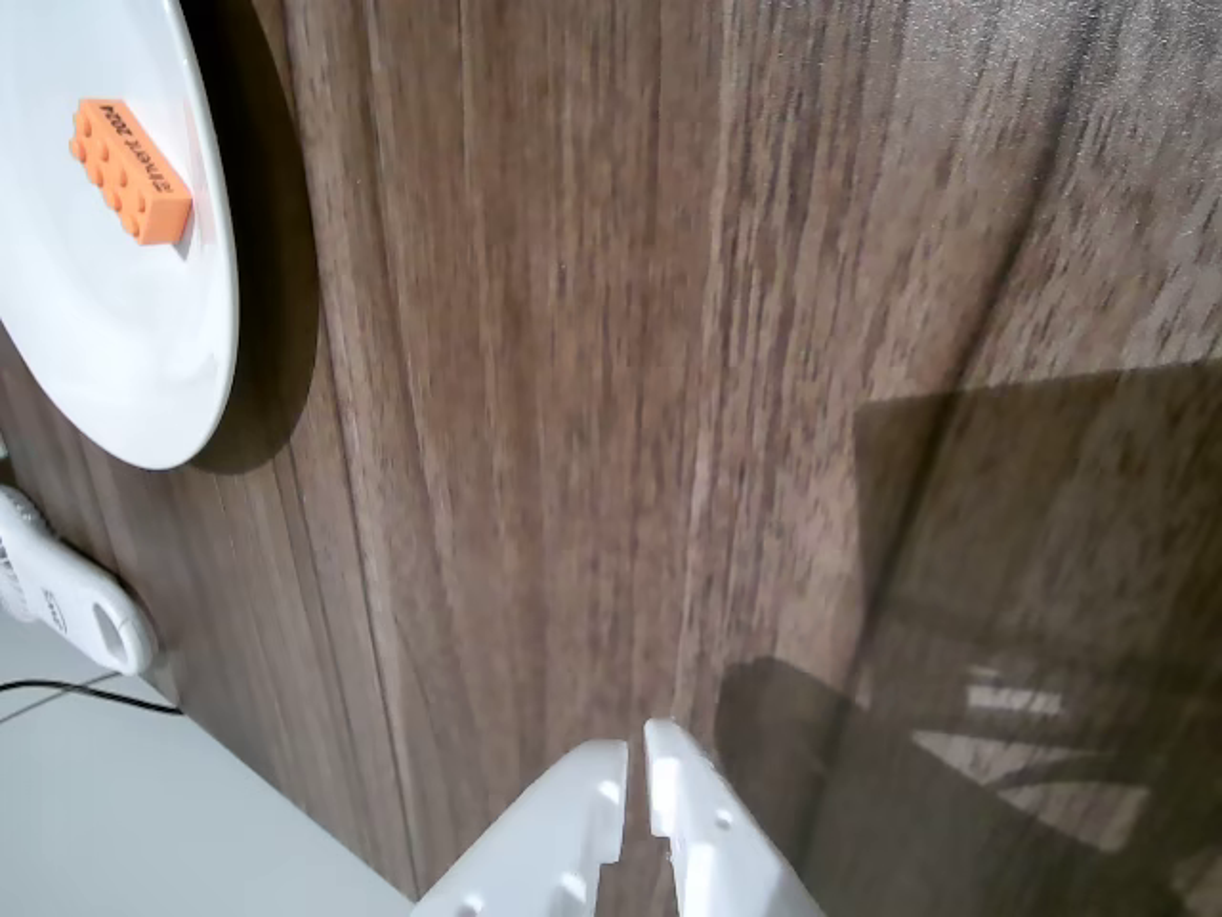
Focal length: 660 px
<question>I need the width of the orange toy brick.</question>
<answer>About 18 mm.</answer>
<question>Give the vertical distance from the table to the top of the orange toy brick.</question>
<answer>About 22 mm.</answer>
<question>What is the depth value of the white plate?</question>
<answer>About 232 mm.</answer>
